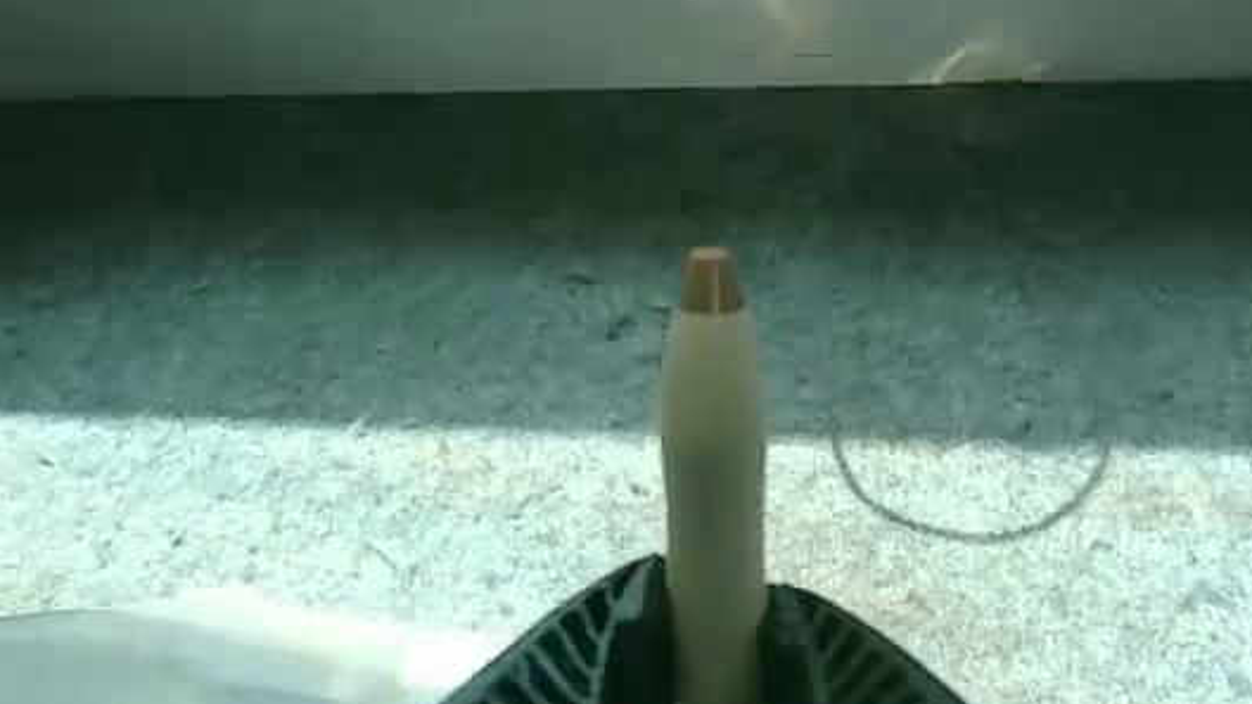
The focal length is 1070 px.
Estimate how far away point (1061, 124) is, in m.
0.427
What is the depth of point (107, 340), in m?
0.412
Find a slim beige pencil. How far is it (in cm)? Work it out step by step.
Location: (712, 449)
Edge pixels: (672, 607), (764, 606)
Size in the image = sqrt((764 - 672)^2 + (607 - 606)^2) = 92 px
Physical size ≈ 1.0 cm
Depth = focal length * physical size / size in the image = 1070 * 1.0 / 92 = 11.6 cm
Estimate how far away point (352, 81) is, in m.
0.484
